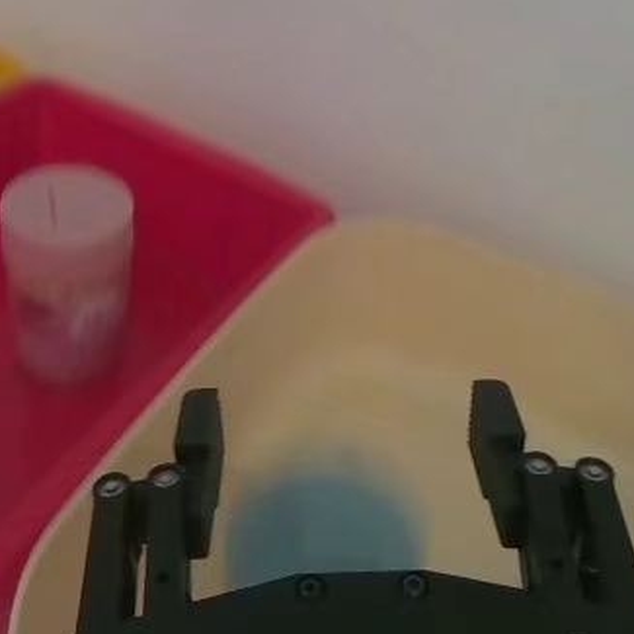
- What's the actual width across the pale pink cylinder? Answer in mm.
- Approx. 44mm
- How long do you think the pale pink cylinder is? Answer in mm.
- Approx. 92mm
